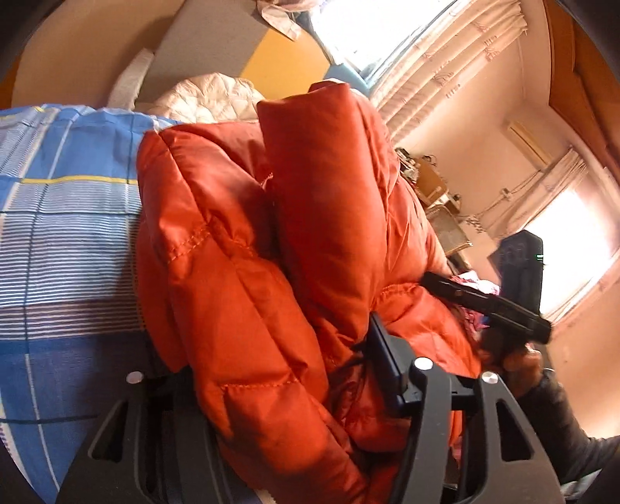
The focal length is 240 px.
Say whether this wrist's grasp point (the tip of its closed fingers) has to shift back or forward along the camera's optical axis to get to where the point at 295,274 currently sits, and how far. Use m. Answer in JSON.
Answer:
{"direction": "back", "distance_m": 0.040}

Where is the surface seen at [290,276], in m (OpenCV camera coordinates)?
(-0.007, 0.006, 0.091)

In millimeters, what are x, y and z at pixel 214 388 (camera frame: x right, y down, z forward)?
(-28, 37, 59)

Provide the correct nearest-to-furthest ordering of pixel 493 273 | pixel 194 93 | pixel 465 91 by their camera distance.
pixel 194 93 < pixel 465 91 < pixel 493 273

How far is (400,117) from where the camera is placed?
141.8cm

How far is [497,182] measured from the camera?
2.191 meters

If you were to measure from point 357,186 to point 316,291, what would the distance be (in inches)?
1.68

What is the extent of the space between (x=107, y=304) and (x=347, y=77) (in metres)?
1.386

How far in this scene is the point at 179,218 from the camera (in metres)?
0.073

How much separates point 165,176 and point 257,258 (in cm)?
5.1

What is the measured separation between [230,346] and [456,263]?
301.2 centimetres

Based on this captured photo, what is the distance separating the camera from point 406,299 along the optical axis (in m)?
0.126

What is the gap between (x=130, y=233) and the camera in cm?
16.8

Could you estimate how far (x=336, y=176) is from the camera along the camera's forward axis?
0.084 m

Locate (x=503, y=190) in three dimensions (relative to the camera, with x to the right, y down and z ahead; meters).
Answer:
(2.432, -0.864, 2.178)

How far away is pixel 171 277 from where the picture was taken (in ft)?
0.224

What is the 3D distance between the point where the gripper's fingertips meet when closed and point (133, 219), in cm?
18.4

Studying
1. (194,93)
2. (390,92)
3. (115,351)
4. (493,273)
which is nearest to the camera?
(115,351)

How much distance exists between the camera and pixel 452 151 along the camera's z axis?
2.237 metres

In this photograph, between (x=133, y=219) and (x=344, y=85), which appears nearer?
(x=344, y=85)

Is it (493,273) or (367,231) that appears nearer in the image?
(367,231)

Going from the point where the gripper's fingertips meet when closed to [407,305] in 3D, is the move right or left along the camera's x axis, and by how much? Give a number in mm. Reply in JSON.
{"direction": "right", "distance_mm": 55}

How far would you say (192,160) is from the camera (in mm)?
87

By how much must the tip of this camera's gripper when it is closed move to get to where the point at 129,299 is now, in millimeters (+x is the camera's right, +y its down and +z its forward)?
(-133, -6, 9)

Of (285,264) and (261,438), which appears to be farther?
(285,264)

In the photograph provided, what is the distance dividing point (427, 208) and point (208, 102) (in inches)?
72.47
